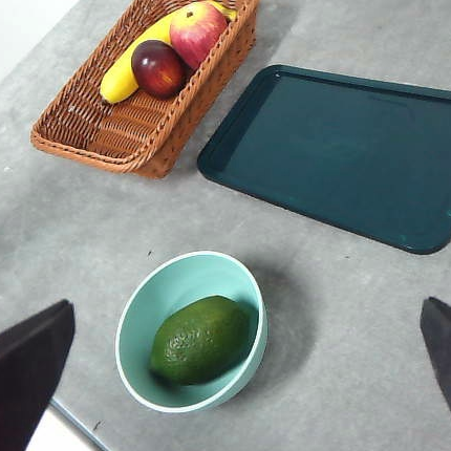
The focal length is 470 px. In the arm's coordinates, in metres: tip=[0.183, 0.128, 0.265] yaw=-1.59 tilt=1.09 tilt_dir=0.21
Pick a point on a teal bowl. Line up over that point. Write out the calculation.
Teal bowl: at (143, 307)
Where the gripper would land: below the image
Gap right in the image ≈ -0.171 m
Gap up in the image ≈ 0.116 m
Image right, in the arm's axes = (cos(yaw), sin(yaw)) = (cos(-1.59), sin(-1.59)) = (-0.019, -1.000)
Image up, in the arm's axes = (-sin(yaw), cos(yaw)) = (1.000, -0.019)
Move = gap right * image right + gap up * image up = -0.171 * (-0.019, -1.000) + 0.116 * (1.000, -0.019) = (0.119, 0.169) m
New position = tip + move = (0.183, 0.128) + (0.119, 0.169) = (0.302, 0.297) m
Distance to move = sqrt(0.119^2 + 0.169^2) = 0.207 m
Already lined up (within 0.02 m)? 0.207 >= 0.02, so no
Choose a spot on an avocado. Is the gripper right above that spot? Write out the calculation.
Avocado: at (199, 341)
Where the gripper would land: below the image
Gap right in the image ≈ -0.117 m
Gap up in the image ≈ 0.079 m
Image right, in the arm's axes = (cos(yaw), sin(yaw)) = (cos(-1.59), sin(-1.59)) = (-0.019, -1.000)
Image up, in the arm's axes = (-sin(yaw), cos(yaw)) = (1.000, -0.019)
Move = gap right * image right + gap up * image up = -0.117 * (-0.019, -1.000) + 0.079 * (1.000, -0.019) = (0.081, 0.115) m
New position = tip + move = (0.183, 0.128) + (0.081, 0.115) = (0.264, 0.243) m
Distance to move = sqrt(0.081^2 + 0.115^2) = 0.141 m
Lined up (within 0.02 m)? 0.141 >= 0.02, so no
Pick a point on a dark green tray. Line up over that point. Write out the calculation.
Dark green tray: at (360, 154)
Where the gripper would land: below the image
Gap right in the image ≈ 0.016 m
Gap up in the image ≈ 0.254 m
Image right, in the arm's axes = (cos(yaw), sin(yaw)) = (cos(-1.59), sin(-1.59)) = (-0.019, -1.000)
Image up, in the arm's axes = (-sin(yaw), cos(yaw)) = (1.000, -0.019)
Move = gap right * image right + gap up * image up = 0.016 * (-0.019, -1.000) + 0.254 * (1.000, -0.019) = (0.254, -0.021) m
New position = tip + move = (0.183, 0.128) + (0.254, -0.021) = (0.437, 0.107) m
Distance to move = sqrt(0.254^2 + (-0.021)^2) = 0.255 m
Already lined up (within 0.02 m)? 0.255 >= 0.02, so no
